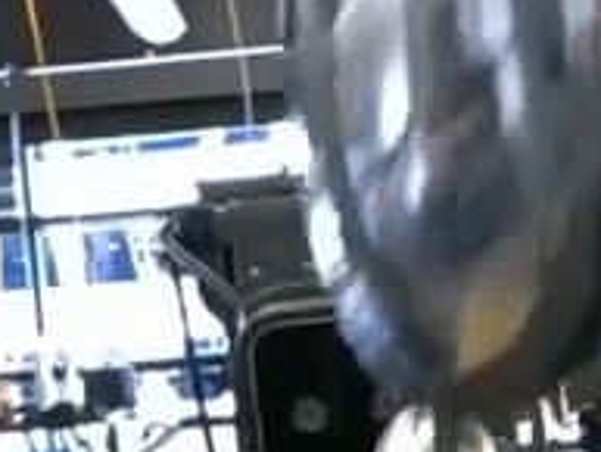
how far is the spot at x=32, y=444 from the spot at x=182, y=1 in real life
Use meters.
2.08
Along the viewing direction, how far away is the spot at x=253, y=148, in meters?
4.62
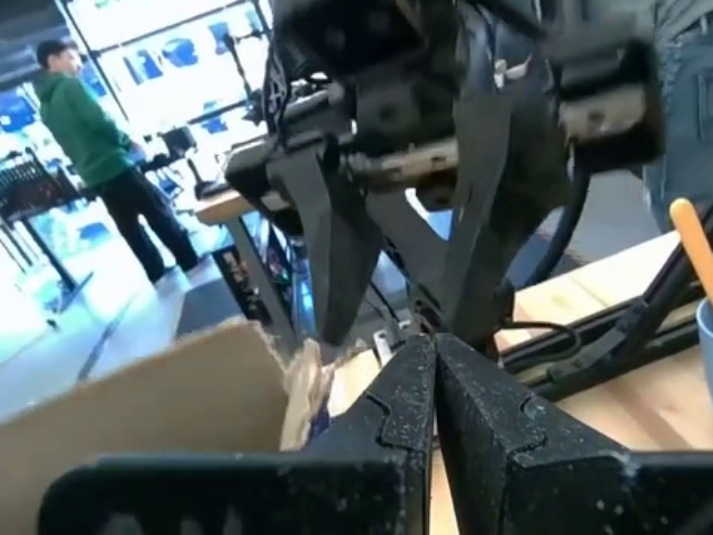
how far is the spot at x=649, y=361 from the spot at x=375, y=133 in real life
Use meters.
0.38
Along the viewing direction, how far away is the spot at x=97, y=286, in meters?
3.95
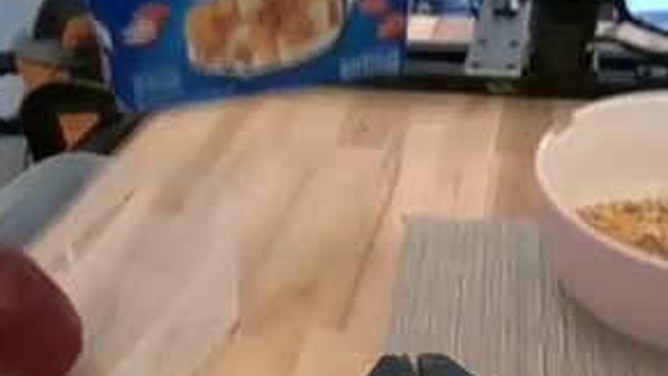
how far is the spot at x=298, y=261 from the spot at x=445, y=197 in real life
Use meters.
0.13
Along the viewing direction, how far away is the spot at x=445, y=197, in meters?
0.55
